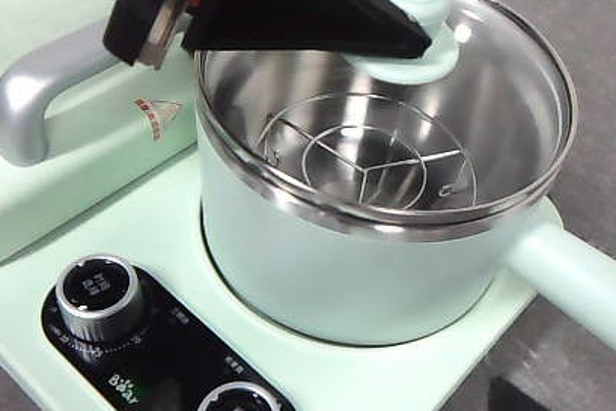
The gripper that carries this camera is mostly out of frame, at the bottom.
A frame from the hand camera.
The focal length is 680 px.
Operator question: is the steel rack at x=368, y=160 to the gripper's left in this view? Nope
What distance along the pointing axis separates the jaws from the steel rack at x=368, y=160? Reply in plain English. The forward offset of the steel rack at x=368, y=160 from the gripper's fingertips along the gripper's pointing direction is 0.227m.
